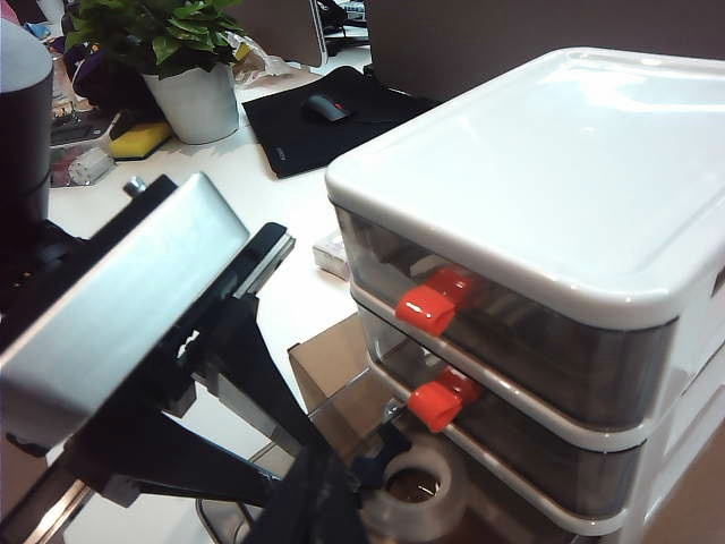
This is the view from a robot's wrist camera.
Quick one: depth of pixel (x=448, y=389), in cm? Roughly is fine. Estimated at 20 centimeters.
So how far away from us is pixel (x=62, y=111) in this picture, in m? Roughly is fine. Close to 1.06 meters.
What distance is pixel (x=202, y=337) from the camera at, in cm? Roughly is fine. That's 20 centimeters.
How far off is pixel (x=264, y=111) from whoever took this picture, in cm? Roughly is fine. Close to 97 centimeters.
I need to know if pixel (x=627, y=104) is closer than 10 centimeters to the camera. no
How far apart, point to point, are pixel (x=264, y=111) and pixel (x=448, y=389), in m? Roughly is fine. Straight line: 0.87 meters.
